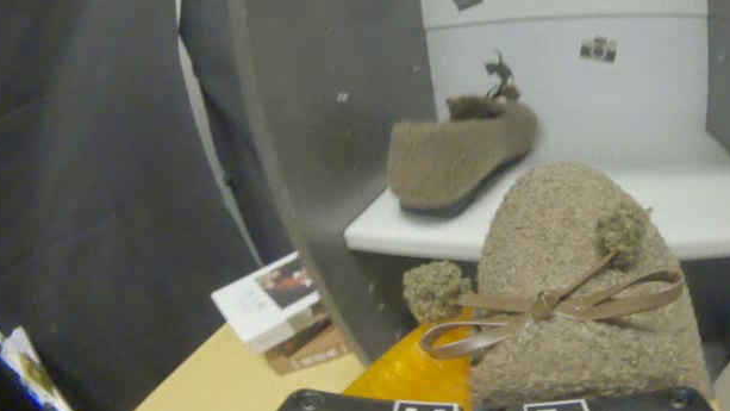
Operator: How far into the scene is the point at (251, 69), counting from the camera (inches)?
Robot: 8.6 inches
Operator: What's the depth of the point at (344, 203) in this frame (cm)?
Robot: 31.2 centimeters
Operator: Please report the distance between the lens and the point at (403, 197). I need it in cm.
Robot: 28.3 centimeters
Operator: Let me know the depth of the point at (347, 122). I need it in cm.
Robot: 30.8 centimeters
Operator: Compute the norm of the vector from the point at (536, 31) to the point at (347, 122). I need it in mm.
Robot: 255 millimeters
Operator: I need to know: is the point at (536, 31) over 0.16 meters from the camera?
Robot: Yes
